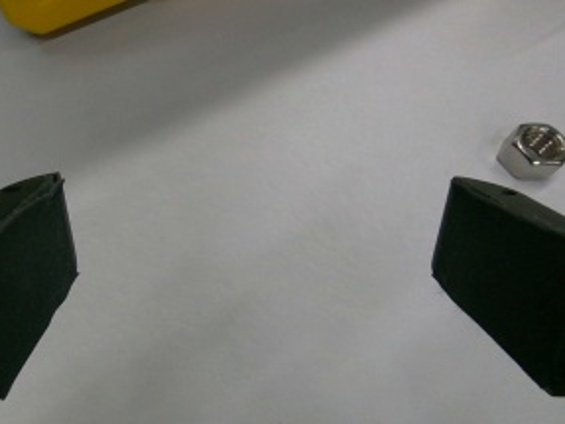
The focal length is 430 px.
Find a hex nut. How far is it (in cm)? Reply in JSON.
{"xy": [532, 152], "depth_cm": 17.2}
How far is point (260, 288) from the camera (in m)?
0.160
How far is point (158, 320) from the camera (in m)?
0.155
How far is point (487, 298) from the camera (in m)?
0.083
